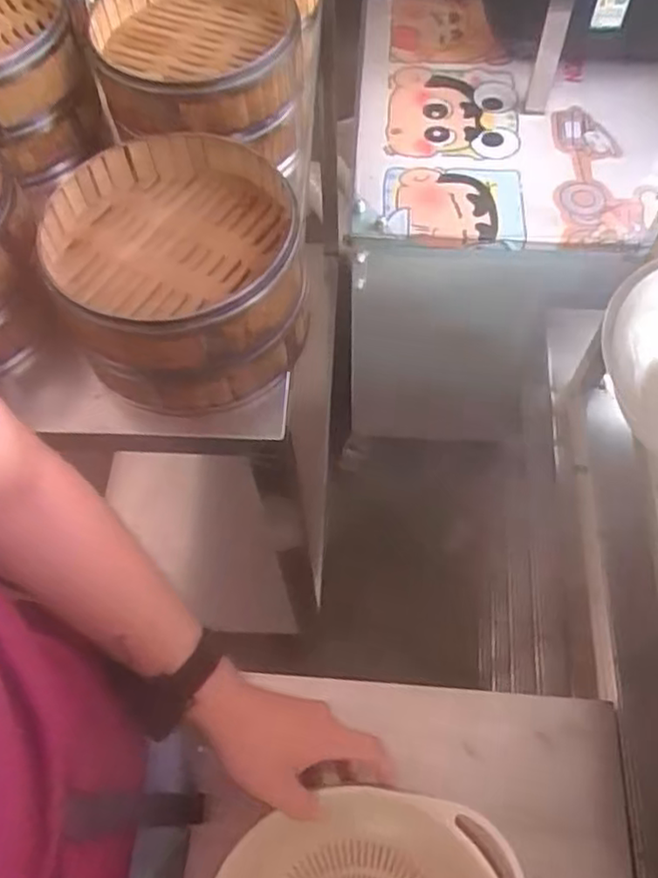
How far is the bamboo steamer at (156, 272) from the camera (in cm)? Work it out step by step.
Edges: (171, 133), (171, 413)
Physical size ≈ 25.0 cm
Size in pixels = 413 − 133 = 280 px
Focal length ≈ 690 px
Depth = focal length × physical size / size in pixels = 690 × 25.0 / 280 = 61.6 cm
